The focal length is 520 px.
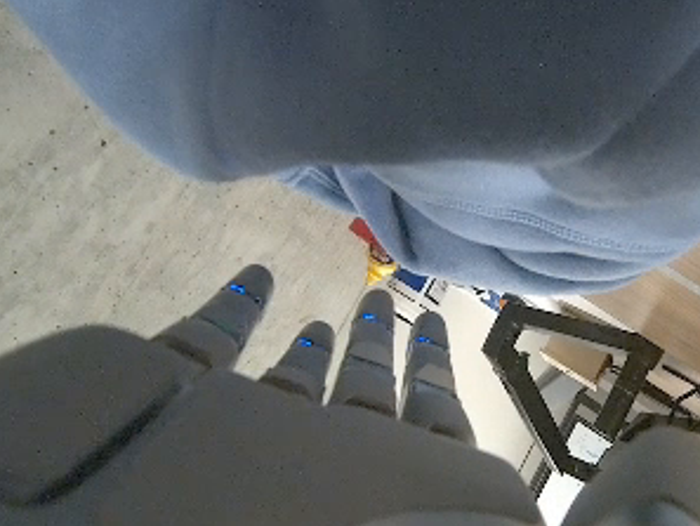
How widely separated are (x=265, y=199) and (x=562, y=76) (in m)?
0.625

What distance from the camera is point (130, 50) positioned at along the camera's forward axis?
17.0cm

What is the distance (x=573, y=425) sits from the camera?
1.931 metres

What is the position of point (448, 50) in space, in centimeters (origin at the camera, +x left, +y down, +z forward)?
(-1.8, -3.5, 9.2)

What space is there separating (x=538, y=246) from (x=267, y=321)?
79.6 centimetres

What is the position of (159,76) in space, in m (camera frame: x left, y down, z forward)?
(0.052, -0.050, 0.170)

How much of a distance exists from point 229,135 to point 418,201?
8.1 cm

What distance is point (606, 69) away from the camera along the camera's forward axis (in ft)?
0.260

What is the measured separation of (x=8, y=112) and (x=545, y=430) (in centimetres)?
81.2

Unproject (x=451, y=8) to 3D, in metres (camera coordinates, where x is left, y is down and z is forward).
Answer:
(-0.018, -0.041, 0.091)

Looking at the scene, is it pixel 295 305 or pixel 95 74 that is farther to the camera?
pixel 295 305

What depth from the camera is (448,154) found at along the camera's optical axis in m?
0.097

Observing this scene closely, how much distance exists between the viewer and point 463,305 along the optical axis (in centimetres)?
230.6

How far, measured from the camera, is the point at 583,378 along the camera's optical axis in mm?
1087

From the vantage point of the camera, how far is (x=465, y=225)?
21.0cm

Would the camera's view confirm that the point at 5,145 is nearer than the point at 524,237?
No

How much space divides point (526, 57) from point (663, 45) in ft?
0.072

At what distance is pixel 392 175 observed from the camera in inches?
7.53

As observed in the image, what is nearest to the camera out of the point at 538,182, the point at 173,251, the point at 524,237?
the point at 538,182

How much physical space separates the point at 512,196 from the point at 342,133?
9.1 centimetres

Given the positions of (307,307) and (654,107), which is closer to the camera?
(654,107)

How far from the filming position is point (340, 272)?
4.121 ft

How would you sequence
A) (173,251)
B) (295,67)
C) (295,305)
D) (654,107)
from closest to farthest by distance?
(654,107), (295,67), (173,251), (295,305)
